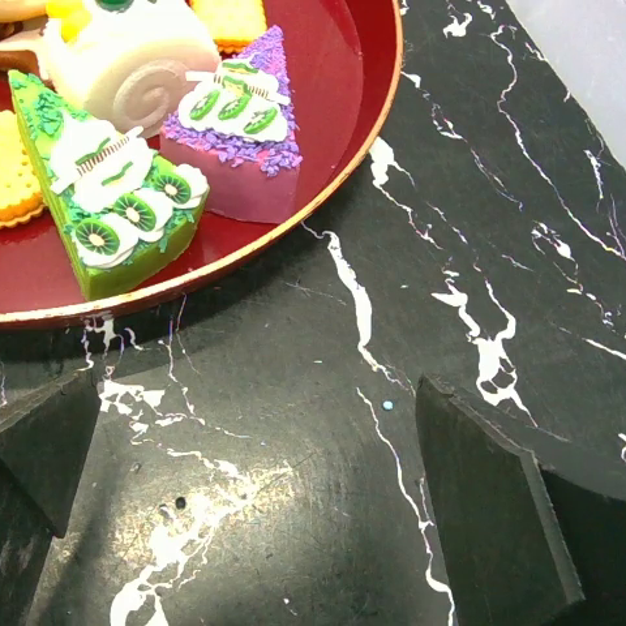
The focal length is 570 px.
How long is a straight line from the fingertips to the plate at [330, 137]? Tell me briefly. 13 centimetres, roughly.
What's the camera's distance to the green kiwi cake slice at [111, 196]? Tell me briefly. About 16 centimetres from the camera.
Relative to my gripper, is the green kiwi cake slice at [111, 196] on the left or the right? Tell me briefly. That's left.
